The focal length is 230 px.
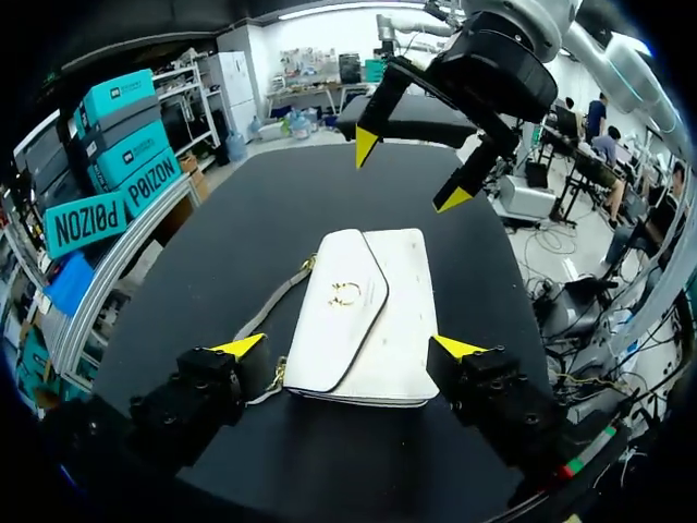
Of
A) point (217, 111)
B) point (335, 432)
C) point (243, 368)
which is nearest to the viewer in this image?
point (243, 368)

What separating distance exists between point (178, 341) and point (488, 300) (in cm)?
43.4

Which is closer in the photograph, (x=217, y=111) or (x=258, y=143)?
(x=217, y=111)

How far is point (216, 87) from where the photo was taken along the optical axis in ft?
8.321

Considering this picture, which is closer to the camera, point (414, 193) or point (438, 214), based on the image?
point (438, 214)

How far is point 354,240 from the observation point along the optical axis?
10.92 inches

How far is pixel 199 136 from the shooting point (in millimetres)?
2569

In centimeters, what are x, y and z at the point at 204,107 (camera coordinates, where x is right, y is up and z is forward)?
(-220.6, 233.4, 243.9)

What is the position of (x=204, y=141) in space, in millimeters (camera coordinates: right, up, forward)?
(-2323, 1912, 2829)

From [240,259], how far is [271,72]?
539.6cm

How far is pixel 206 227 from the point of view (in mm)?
437

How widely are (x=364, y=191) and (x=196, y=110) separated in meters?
3.739

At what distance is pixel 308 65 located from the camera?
352.9 cm

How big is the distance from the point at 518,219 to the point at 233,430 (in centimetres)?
206.8

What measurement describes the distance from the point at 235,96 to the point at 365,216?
4.301 meters

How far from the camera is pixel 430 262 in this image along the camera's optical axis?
12.48 inches

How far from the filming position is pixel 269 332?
0.853 ft

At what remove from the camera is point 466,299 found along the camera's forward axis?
268mm

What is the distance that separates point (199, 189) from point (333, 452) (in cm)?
119.6

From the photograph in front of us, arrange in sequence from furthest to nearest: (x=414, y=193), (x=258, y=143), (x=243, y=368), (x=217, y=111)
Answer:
(x=258, y=143), (x=217, y=111), (x=414, y=193), (x=243, y=368)

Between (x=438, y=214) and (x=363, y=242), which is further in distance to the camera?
(x=438, y=214)

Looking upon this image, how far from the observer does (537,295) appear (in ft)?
3.351

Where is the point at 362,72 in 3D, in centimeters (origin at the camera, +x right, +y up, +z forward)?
(27.6, 369.4, 344.5)
